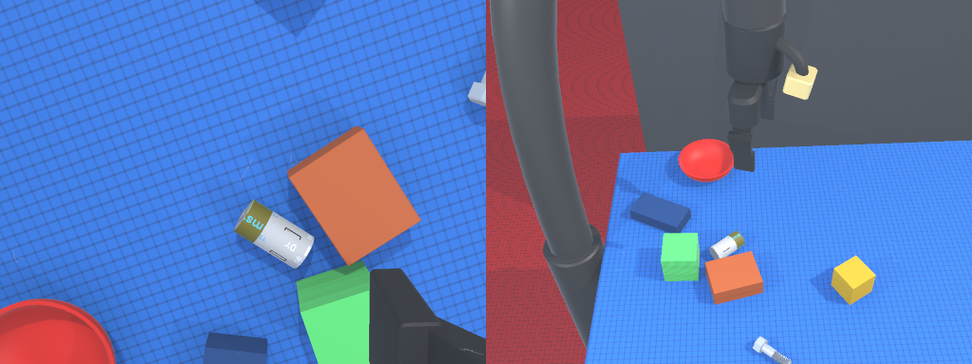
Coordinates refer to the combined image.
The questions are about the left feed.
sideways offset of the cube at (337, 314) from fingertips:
right by 0.063 m
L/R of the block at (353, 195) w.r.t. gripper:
right
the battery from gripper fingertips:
0.198 m
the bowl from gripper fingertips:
0.283 m
